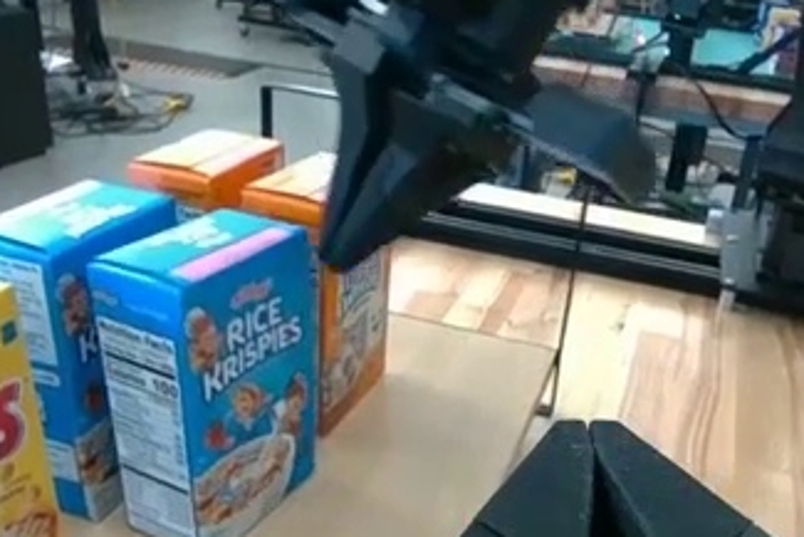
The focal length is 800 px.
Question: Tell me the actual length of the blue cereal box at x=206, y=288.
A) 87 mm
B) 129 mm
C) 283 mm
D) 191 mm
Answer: B

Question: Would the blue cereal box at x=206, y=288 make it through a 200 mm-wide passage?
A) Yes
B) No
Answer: A

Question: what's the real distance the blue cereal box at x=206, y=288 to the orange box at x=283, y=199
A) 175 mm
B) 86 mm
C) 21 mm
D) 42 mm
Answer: B

